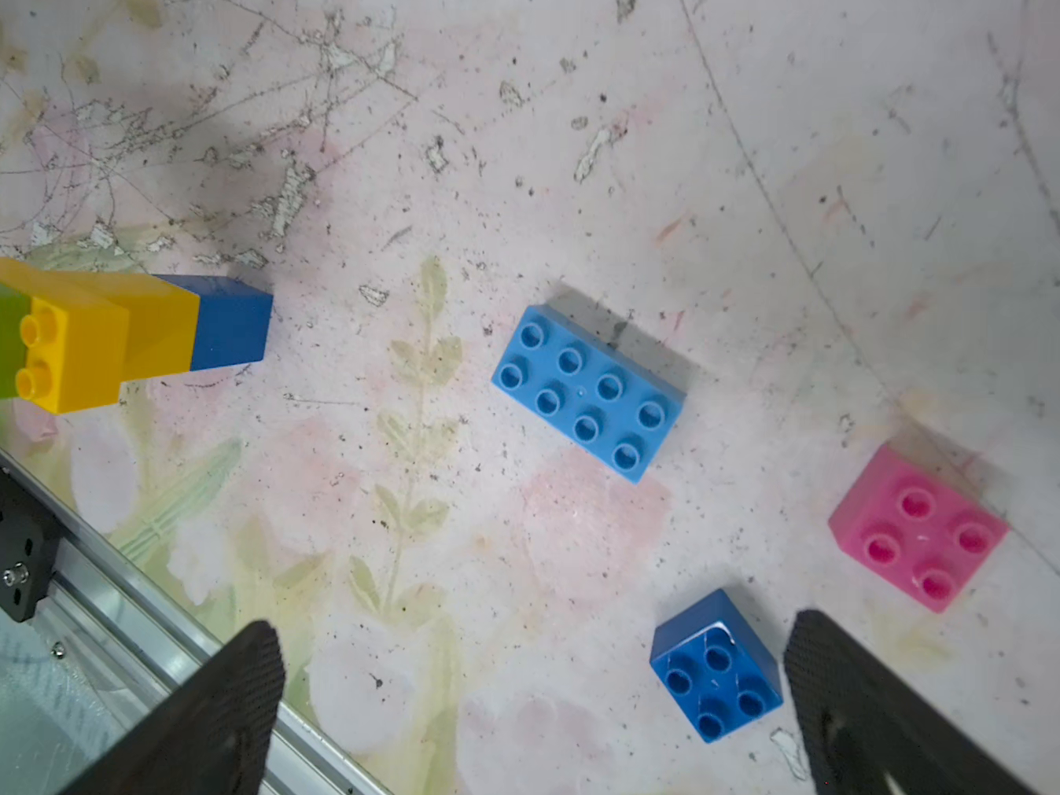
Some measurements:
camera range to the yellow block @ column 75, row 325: 16.5cm
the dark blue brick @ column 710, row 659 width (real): 3.5cm
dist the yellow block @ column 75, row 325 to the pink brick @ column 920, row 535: 26.4cm
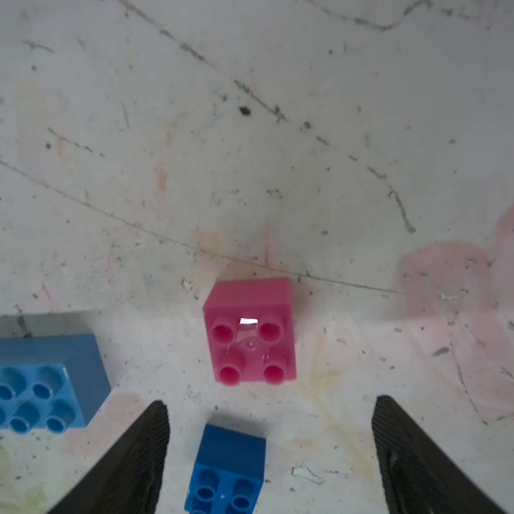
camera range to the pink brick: 10.4cm
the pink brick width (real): 3.0cm
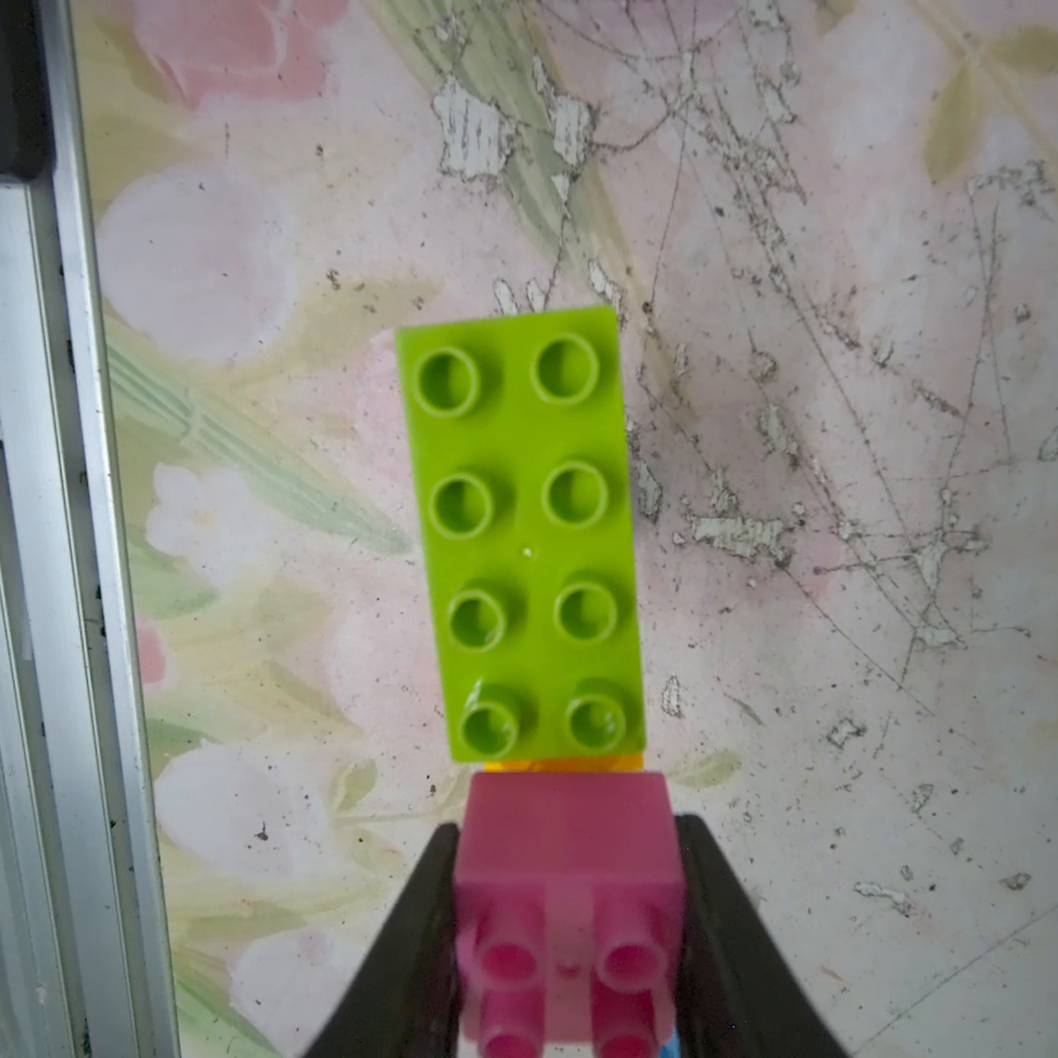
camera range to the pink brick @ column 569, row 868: 7.9cm
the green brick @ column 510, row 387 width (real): 3.0cm
